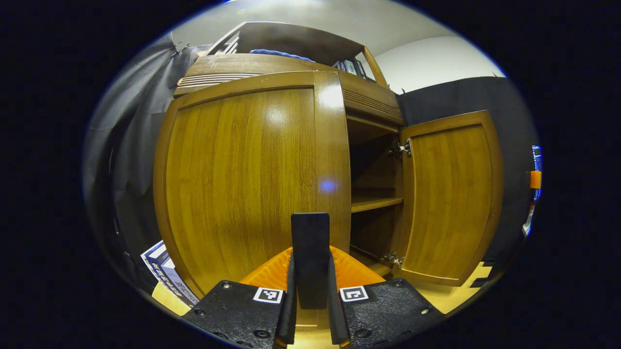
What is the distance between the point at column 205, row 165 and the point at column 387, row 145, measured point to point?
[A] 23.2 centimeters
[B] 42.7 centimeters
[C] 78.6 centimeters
B
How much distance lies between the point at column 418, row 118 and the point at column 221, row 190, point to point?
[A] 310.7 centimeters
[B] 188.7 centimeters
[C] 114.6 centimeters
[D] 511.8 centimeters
C
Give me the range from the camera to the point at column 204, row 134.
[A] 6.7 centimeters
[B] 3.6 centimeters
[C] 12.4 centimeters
C
